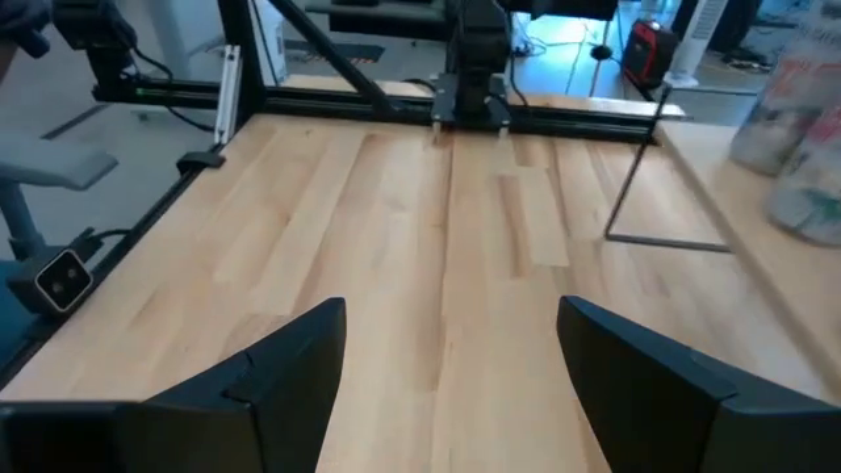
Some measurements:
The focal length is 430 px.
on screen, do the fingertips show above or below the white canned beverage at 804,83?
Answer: below
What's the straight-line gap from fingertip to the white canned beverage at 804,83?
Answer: 34.5 cm
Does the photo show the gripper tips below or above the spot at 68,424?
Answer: above
